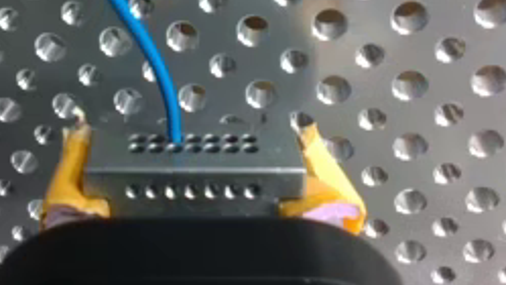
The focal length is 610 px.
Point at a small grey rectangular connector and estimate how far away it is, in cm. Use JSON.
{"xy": [224, 176], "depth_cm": 11.2}
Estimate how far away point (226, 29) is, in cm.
16.8
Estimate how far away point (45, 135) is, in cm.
19.8
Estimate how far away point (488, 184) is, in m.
0.178
